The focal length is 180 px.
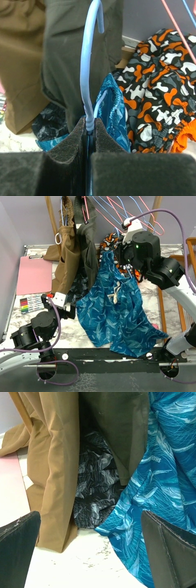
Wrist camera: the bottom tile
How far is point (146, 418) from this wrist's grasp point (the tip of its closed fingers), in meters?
0.193

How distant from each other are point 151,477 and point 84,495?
14.3 cm

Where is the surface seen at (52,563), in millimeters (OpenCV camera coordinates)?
(-95, 156, 368)

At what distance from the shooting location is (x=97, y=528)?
0.362m

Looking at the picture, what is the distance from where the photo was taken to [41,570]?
36.3 centimetres

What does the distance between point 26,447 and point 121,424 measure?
402 millimetres

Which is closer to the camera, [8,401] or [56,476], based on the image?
[56,476]

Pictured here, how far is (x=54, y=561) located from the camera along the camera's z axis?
37.0 cm

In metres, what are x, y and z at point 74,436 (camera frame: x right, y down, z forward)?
(-0.041, -0.097, 0.319)

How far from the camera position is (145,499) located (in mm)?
357

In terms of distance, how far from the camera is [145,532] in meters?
0.134

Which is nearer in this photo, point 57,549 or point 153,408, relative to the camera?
point 153,408

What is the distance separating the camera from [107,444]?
1.322 ft

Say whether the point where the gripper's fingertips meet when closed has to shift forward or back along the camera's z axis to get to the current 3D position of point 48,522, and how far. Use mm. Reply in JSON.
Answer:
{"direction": "forward", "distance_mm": 156}

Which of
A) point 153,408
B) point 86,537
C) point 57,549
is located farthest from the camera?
point 86,537

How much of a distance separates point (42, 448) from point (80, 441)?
92mm

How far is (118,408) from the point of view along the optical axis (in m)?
0.271

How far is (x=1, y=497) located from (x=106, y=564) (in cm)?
33.6

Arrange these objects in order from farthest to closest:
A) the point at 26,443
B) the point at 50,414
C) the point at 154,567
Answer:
the point at 26,443 > the point at 50,414 > the point at 154,567

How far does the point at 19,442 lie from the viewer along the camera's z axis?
51.4 centimetres

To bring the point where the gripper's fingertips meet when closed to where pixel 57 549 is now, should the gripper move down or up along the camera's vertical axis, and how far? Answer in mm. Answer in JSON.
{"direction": "down", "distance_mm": 100}

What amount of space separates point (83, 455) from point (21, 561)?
1.059 ft

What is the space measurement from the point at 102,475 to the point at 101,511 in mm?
88

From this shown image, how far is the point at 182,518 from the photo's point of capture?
0.332 m

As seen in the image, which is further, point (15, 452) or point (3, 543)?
point (15, 452)

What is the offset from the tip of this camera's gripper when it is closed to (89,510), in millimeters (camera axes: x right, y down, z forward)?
(-12, 23, 213)

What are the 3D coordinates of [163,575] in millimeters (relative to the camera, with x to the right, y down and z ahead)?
(38, 48, 99)
